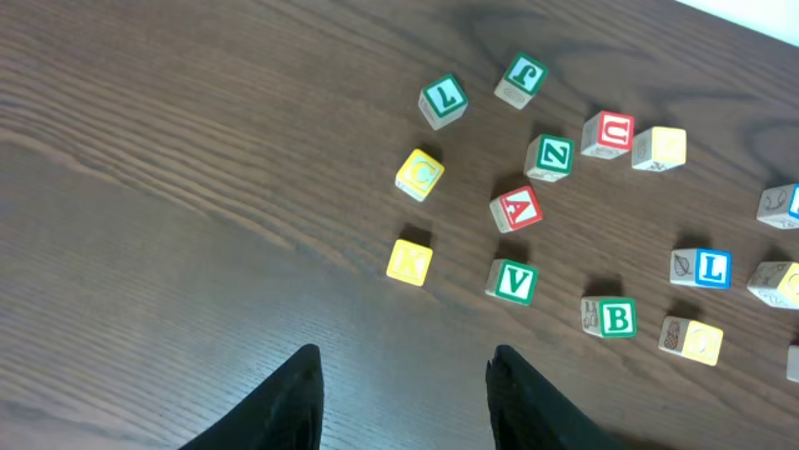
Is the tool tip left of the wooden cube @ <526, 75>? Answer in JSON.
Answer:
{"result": true}
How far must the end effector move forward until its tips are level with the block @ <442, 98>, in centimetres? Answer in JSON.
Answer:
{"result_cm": 27.7}
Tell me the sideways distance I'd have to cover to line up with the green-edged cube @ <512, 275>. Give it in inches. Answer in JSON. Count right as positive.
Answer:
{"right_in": 3.5}
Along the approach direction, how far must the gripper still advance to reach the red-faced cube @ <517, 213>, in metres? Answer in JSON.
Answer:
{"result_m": 0.229}
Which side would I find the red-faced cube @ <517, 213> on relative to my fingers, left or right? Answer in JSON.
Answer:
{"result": "right"}
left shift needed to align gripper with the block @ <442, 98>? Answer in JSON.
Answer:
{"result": false}
